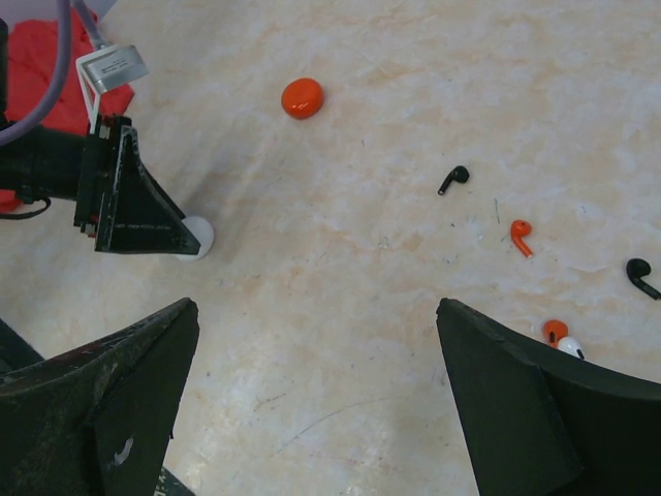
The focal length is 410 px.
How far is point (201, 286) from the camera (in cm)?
41.6
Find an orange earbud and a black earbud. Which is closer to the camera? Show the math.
Orange earbud: at (522, 227), depth ~ 32.8 cm
Black earbud: at (638, 268), depth ~ 29.2 cm
Compare the depths: 29.2 < 32.8
Closer: black earbud
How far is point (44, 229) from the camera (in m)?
0.529
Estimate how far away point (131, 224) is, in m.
0.329
